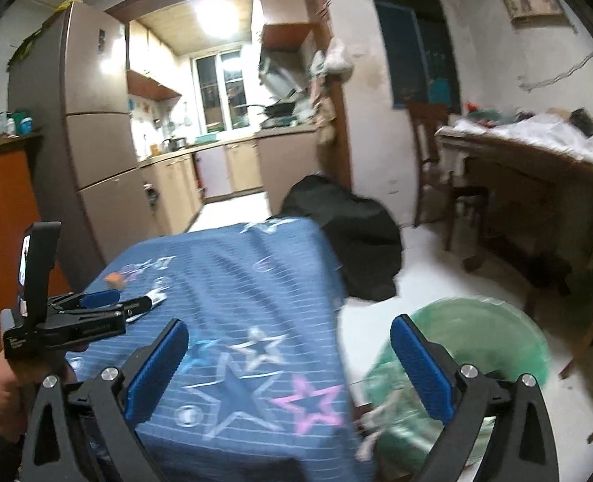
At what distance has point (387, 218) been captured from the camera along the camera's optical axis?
135.4 centimetres

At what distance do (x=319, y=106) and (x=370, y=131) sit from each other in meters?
0.380

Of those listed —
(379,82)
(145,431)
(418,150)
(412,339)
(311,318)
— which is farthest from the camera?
(418,150)

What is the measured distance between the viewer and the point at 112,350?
0.902ft

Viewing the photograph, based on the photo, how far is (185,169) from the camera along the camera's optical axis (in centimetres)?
241.3

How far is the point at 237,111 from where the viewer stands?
10.828 ft

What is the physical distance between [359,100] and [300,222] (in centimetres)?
118.8

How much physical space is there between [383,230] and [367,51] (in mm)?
1189

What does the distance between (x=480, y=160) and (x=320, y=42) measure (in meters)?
1.279

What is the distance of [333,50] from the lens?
1180 millimetres

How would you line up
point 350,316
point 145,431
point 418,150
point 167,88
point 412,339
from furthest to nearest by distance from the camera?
point 167,88 → point 418,150 → point 350,316 → point 145,431 → point 412,339

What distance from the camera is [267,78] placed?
2.491 metres

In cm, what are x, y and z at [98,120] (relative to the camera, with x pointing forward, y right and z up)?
(81.0, -95.1, 60.3)

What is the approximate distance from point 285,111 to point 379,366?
234.3 centimetres

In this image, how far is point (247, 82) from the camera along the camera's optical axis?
309.0cm

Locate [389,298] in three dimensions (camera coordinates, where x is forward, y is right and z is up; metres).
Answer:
(1.091, 0.439, -0.266)

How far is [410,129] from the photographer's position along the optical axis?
149.9cm

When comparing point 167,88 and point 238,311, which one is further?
point 167,88

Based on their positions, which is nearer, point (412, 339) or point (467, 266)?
point (412, 339)

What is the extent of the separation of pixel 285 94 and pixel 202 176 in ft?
5.023

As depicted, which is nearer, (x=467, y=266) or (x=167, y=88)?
(x=467, y=266)

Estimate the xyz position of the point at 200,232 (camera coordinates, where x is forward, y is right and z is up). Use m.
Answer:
(0.673, -0.272, 0.026)

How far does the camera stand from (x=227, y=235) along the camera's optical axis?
2.031 ft
